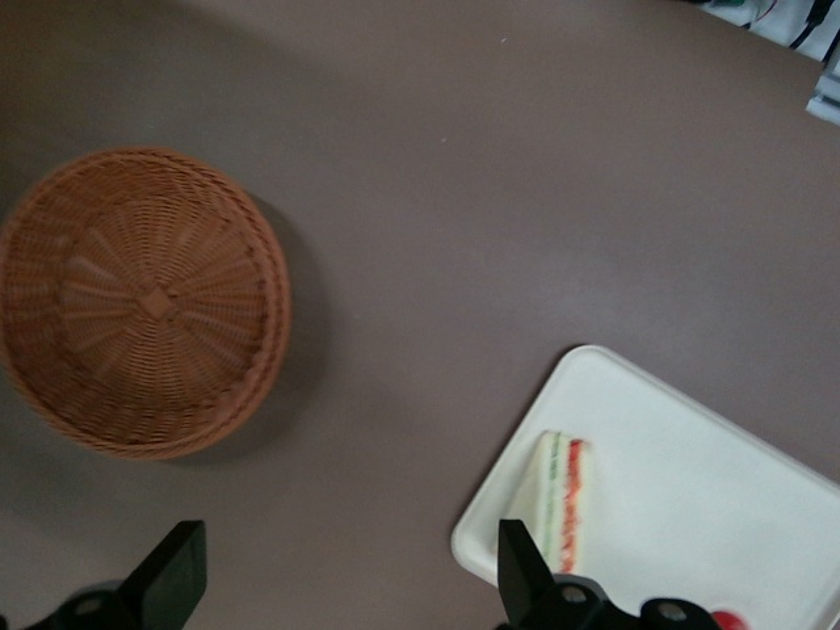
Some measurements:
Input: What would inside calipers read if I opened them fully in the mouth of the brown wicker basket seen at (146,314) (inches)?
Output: 10.6 inches
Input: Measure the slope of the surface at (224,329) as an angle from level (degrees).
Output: 1°
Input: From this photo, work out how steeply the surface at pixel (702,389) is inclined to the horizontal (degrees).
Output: 0°
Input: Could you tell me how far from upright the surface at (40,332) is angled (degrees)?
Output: 39°
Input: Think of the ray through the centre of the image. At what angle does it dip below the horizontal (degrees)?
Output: 86°
